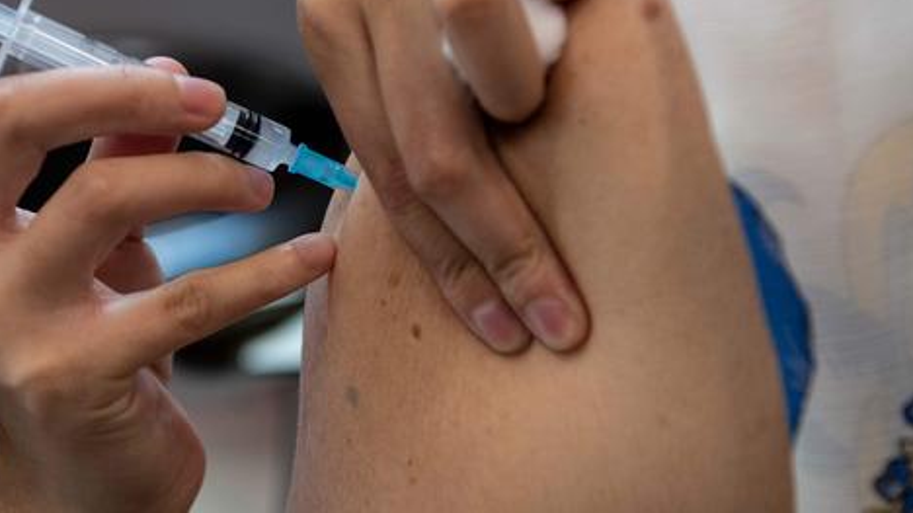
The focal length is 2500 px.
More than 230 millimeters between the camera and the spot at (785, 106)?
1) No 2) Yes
2
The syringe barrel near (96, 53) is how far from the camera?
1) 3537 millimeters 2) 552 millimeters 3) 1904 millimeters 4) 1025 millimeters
2
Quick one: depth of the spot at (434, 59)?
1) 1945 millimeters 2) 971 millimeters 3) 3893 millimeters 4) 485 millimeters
4
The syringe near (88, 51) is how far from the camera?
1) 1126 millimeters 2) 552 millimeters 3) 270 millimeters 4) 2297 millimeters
2
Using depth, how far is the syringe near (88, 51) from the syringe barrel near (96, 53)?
2 millimeters
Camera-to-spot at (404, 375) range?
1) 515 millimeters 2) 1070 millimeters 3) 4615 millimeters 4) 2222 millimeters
1
